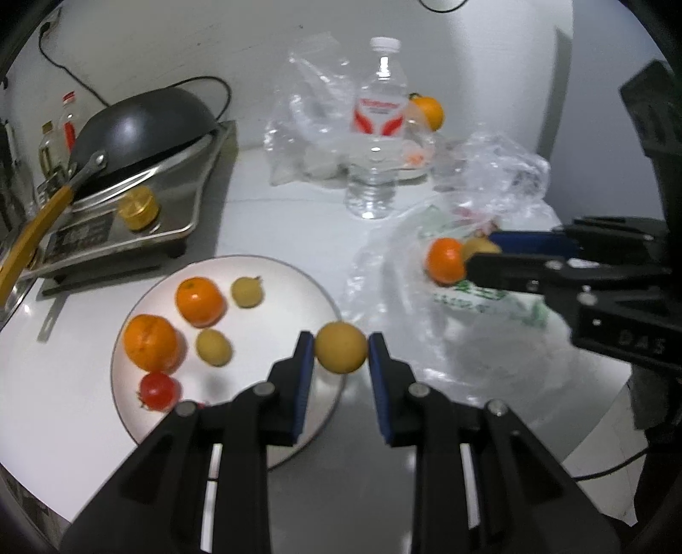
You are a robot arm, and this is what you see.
Between the smooth round yellow fruit located at x=341, y=347 and the spot at x=262, y=119, the greater distance from the camera belongs to the spot at x=262, y=119.
distance from the shiny red tomato located at x=159, y=391 to the smooth round yellow fruit located at x=341, y=347 is roughly one hundred twenty-six millimetres
The camera is separated from the shiny red tomato located at x=159, y=391 by one hundred twenty-seven millimetres.
